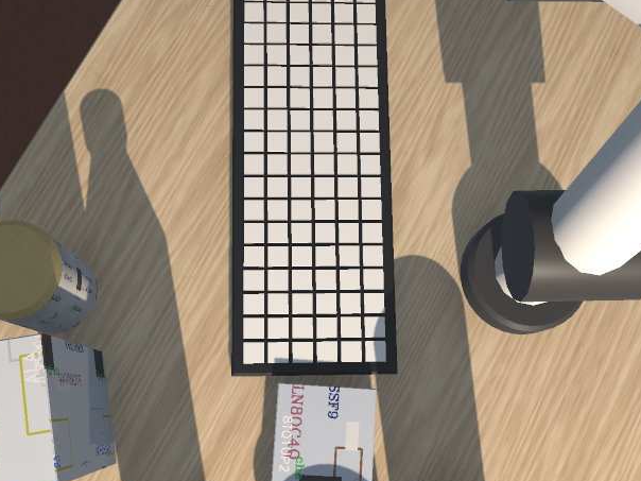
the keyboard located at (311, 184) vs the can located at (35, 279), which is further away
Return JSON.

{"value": "keyboard"}

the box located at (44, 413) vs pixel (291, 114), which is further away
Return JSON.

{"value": "pixel (291, 114)"}

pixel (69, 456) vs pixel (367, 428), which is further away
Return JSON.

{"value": "pixel (367, 428)"}

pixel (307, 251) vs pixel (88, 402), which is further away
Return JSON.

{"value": "pixel (307, 251)"}

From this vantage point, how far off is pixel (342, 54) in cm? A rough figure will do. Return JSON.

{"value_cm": 70}

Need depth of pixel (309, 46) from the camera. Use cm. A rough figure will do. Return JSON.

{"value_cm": 70}

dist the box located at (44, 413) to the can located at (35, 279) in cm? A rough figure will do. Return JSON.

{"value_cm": 11}

